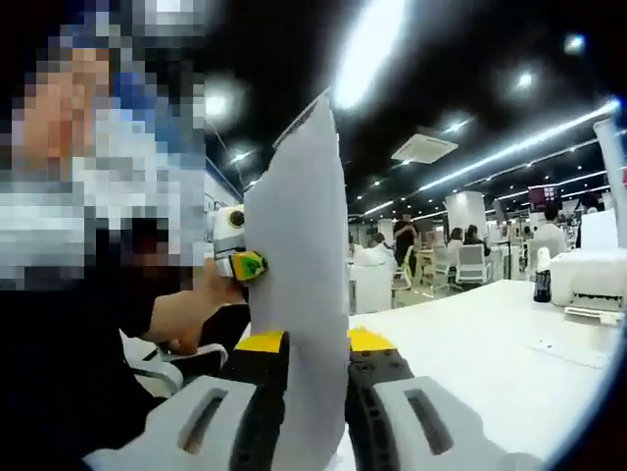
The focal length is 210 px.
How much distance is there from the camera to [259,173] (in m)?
4.224

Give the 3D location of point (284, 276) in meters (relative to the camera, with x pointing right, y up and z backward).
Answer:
(-0.021, -0.027, -0.145)

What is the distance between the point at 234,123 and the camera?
8.226 ft

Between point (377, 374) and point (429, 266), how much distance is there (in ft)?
13.383

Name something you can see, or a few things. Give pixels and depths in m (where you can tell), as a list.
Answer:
- printer (588, 275)
- dark bottle (542, 280)
- white bench (470, 343): 0.297 m

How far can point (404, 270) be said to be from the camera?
2.631 metres

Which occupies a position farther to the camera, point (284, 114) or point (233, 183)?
point (233, 183)

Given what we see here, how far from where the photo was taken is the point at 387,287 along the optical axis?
1939mm

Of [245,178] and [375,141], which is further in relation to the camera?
[245,178]

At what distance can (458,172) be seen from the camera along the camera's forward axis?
347.5 centimetres

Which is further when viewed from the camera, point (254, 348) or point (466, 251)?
point (466, 251)

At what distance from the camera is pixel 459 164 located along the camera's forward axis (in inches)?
124.42

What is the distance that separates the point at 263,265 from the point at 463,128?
3408 mm

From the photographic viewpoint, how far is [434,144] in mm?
2545

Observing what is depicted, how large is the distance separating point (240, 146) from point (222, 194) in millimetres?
1067

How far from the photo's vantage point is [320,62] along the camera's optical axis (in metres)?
1.530

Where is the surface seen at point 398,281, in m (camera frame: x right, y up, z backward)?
(1.145, -0.584, -2.620)

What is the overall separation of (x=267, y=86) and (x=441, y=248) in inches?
142.06
